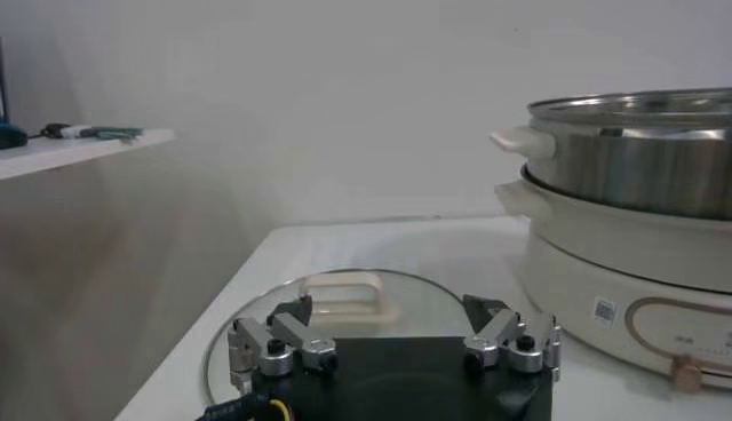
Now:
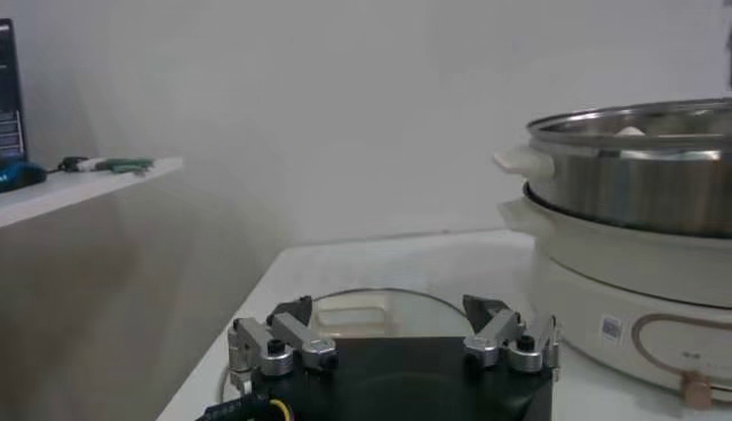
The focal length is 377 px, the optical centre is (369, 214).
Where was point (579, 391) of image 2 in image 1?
[569, 374]
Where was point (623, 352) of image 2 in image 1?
[616, 336]
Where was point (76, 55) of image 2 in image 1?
[61, 17]
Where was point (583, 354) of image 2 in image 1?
[575, 338]
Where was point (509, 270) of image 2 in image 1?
[502, 256]
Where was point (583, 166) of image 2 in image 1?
[584, 145]
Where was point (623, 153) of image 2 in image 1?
[626, 132]
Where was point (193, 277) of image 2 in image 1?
[181, 255]
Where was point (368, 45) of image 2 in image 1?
[368, 21]
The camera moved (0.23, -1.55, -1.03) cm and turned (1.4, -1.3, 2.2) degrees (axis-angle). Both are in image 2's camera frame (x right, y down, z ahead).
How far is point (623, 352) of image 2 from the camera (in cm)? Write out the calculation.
In image 1: (616, 336)
Lens distortion: small
With the camera's turn undone = (616, 336) rotated by (-1.4, 1.3, -2.2) degrees = (635, 338)
Disparity in y = 338 - 352 = -14 px
Pixels from centre = 338 - 214 = 124 px
Depth = (focal length * move down - pixels from centre * move ahead) / disparity = (377 * (-1.55) - 124 * (-1.03)) / (-14) = (-584.35 - (-127.72)) / (-14) = -456.63 / (-14) = 32.6 cm
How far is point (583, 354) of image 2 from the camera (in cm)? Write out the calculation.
In image 1: (575, 338)
Lens distortion: small
With the camera's turn undone = (575, 338) rotated by (-1.4, 1.3, -2.2) degrees = (593, 342)
Disparity in y = 342 - 354 = -12 px
Pixels from centre = 342 - 214 = 128 px
Depth = (focal length * move down - pixels from centre * move ahead) / disparity = (377 * (-1.55) - 128 * (-1.03)) / (-12) = (-584.35 - (-131.84)) / (-12) = -452.51 / (-12) = 37.7 cm
